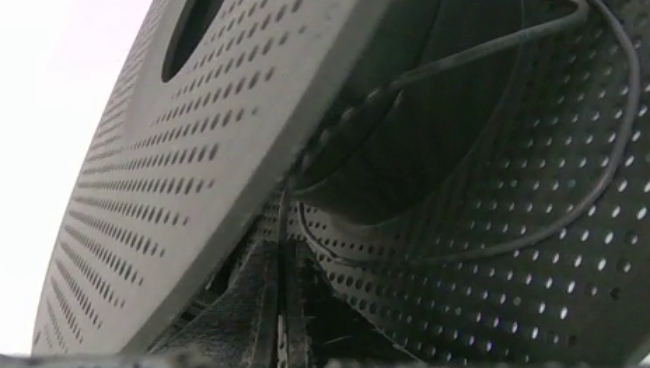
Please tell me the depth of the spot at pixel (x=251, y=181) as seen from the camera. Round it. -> 8 cm
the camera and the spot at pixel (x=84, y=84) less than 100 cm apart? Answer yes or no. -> Yes
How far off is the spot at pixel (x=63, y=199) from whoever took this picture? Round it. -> 61 cm
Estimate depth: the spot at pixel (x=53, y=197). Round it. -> 61 cm
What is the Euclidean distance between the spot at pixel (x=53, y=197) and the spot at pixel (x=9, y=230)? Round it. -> 5 cm
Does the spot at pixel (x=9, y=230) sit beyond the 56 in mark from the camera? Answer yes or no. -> No
